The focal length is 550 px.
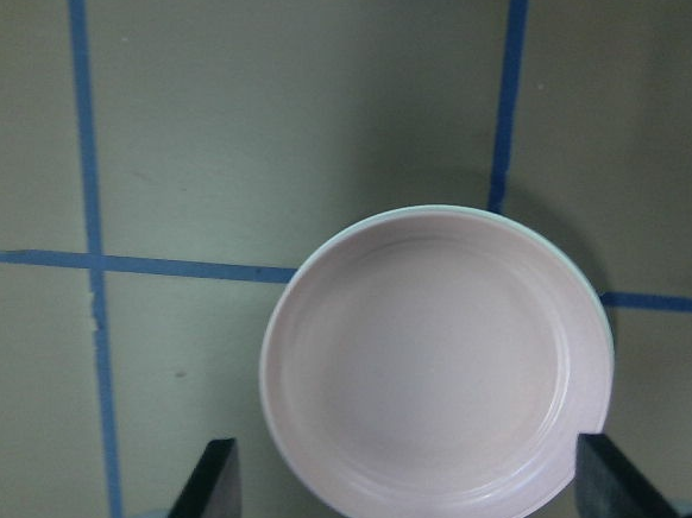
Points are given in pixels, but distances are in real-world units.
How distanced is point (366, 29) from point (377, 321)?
16.9 cm

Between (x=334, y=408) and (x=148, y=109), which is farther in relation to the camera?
(x=334, y=408)

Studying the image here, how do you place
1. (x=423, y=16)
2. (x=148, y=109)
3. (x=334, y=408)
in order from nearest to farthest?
(x=423, y=16) < (x=148, y=109) < (x=334, y=408)

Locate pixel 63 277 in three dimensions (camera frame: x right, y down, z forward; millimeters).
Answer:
(-176, 11, 348)

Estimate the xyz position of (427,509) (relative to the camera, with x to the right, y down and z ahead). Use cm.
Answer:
(5.2, 15.9, 35.1)

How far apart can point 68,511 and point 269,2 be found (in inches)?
14.41

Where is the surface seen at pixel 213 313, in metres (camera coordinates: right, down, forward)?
(-0.083, 0.034, 0.349)

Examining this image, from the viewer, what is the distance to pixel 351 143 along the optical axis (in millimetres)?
318

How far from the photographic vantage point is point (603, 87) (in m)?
0.300

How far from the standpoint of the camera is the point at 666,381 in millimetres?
341

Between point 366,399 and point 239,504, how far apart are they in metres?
0.204

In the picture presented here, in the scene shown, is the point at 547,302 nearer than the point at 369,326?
Yes

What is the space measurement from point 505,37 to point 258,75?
0.455 ft

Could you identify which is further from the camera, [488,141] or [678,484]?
[678,484]

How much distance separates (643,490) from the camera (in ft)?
0.380

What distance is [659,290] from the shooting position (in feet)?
1.072

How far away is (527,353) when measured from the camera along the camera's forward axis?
335 millimetres

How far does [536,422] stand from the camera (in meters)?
0.341

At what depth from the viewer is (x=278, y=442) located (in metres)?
0.335

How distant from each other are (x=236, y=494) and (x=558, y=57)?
0.272 metres

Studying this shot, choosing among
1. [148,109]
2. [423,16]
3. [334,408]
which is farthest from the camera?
[334,408]

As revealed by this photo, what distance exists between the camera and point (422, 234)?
311 millimetres

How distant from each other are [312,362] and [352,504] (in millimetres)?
92
